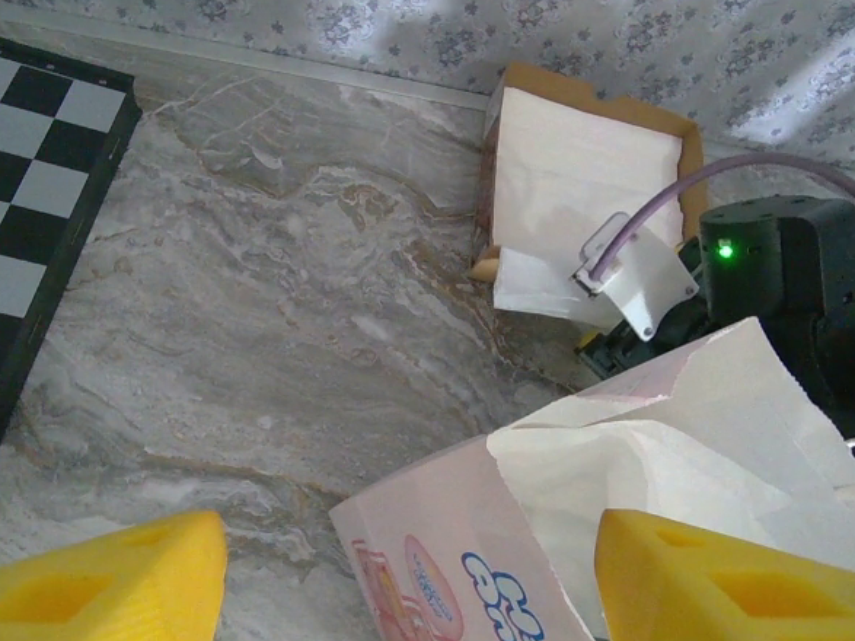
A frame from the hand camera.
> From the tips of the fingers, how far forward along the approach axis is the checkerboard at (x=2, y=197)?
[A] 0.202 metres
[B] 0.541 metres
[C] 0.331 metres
[C]
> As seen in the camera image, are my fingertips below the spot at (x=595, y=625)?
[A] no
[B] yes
[A]
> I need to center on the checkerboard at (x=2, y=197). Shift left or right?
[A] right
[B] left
[B]
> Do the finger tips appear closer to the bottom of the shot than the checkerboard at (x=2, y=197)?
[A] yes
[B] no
[A]
